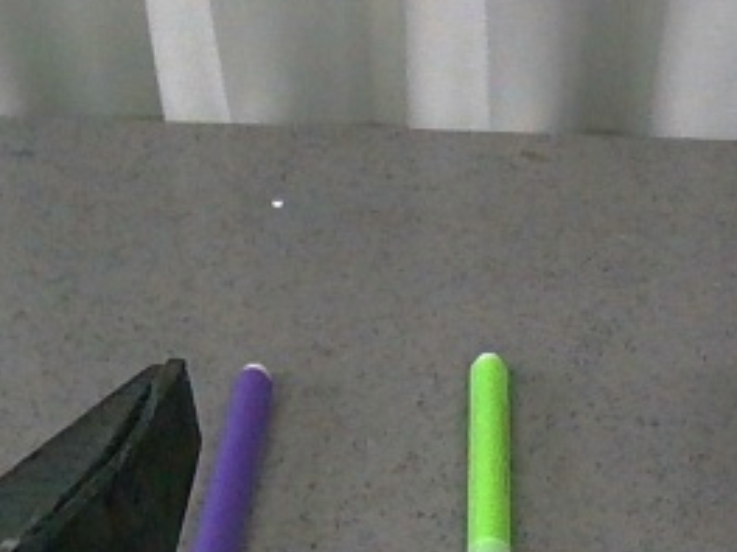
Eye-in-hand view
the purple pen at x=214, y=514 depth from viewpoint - 424 mm
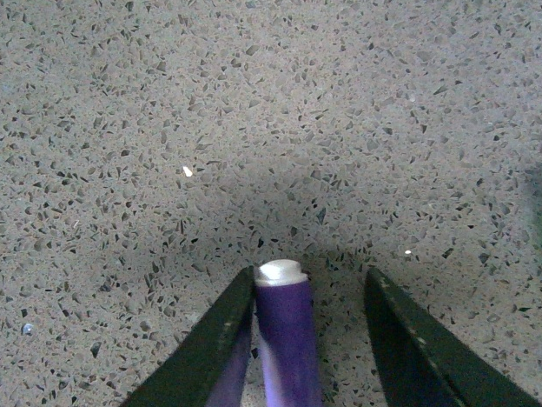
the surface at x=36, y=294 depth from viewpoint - 108 mm
